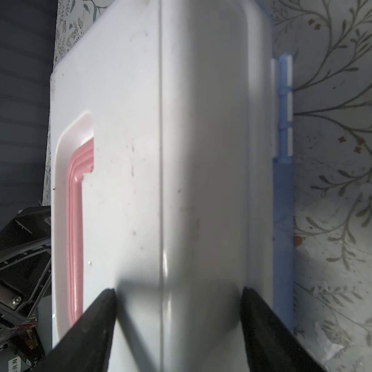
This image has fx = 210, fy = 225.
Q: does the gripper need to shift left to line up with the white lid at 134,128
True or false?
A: true
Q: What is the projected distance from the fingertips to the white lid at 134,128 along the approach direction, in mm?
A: 19
